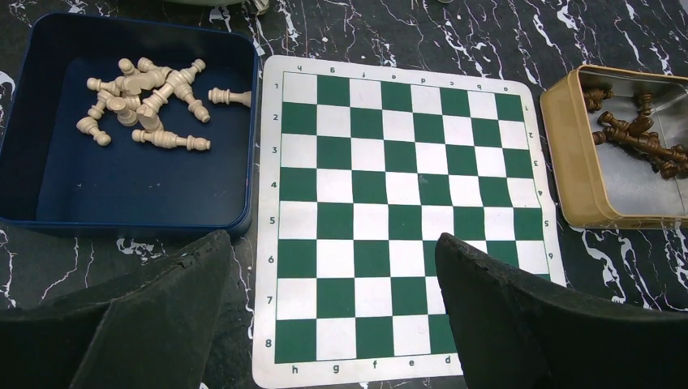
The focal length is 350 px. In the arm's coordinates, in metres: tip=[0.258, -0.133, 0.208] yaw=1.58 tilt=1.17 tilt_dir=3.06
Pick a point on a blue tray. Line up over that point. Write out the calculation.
Blue tray: at (130, 188)
Going straight down, the gripper lands at: (292, 273)
Gap right in the image ≈ -0.151 m
Gap up in the image ≈ 0.073 m
Image right, in the arm's axes = (cos(yaw), sin(yaw)) = (cos(1.58), sin(1.58)) = (-0.009, 1.000)
Image up, in the arm's axes = (-sin(yaw), cos(yaw)) = (-1.000, -0.009)
Move = gap right × image right + gap up × image up = -0.151 × (-0.009, 1.000) + 0.073 × (-1.000, -0.009) = (-0.072, -0.152) m
Goal = tip + move = (0.258, -0.133) + (-0.072, -0.152) = (0.186, -0.285) m
Distance to move = √((-0.072)² + (-0.152)²) = 0.168 m
Lined up before the move (within 0.02 m)? 0.168 ≥ 0.02, so no
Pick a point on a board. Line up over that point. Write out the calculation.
Board: at (402, 161)
Going straight down, the gripper lands at: (292, 273)
Gap right in the image ≈ 0.115 m
Gap up in the image ≈ 0.121 m
Image right, in the arm's axes = (cos(yaw), sin(yaw)) = (cos(1.58), sin(1.58)) = (-0.009, 1.000)
Image up, in the arm's axes = (-sin(yaw), cos(yaw)) = (-1.000, -0.009)
Move = gap right × image right + gap up × image up = 0.115 × (-0.009, 1.000) + 0.121 × (-1.000, -0.009) = (-0.122, 0.114) m
Goal = tip + move = (0.258, -0.133) + (-0.122, 0.114) = (0.136, -0.019) m
Distance to move = √((-0.122)² + 0.114²) = 0.167 m
Lined up before the move (within 0.02 m)? 0.167 ≥ 0.02, so no
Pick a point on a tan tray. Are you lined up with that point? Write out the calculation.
Tan tray: at (615, 184)
Going straight down, the gripper lands at: (292, 273)
Gap right in the image ≈ 0.393 m
Gap up in the image ≈ 0.112 m
Image right, in the arm's axes = (cos(yaw), sin(yaw)) = (cos(1.58), sin(1.58)) = (-0.009, 1.000)
Image up, in the arm's axes = (-sin(yaw), cos(yaw)) = (-1.000, -0.009)
Move = gap right × image right + gap up × image up = 0.393 × (-0.009, 1.000) + 0.112 × (-1.000, -0.009) = (-0.116, 0.392) m
Goal = tip + move = (0.258, -0.133) + (-0.116, 0.392) = (0.142, 0.259) m
Distance to move = √((-0.116)² + 0.392²) = 0.409 m
Lined up (within 0.02 m)? 0.409 ≥ 0.02, so no
